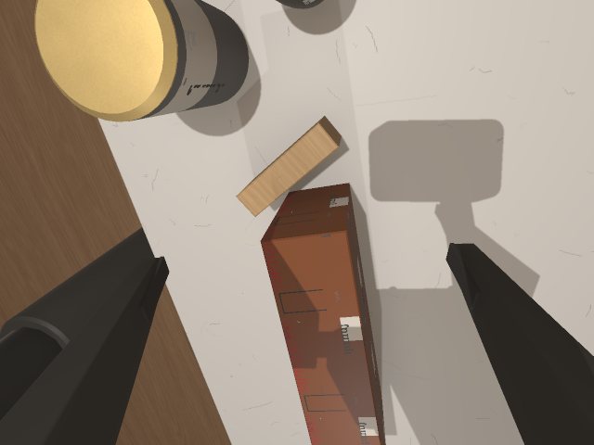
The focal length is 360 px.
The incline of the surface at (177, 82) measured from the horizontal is 89 deg.
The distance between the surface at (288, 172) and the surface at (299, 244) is 58 mm.
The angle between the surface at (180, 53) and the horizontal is 88 deg.
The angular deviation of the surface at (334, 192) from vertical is 0 deg.
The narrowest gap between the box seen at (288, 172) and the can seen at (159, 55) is 55 mm.
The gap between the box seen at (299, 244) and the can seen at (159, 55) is 83 mm.
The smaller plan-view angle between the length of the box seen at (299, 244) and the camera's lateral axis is 79 deg.
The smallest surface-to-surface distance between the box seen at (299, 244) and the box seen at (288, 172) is 7 mm.
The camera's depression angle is 67 deg.
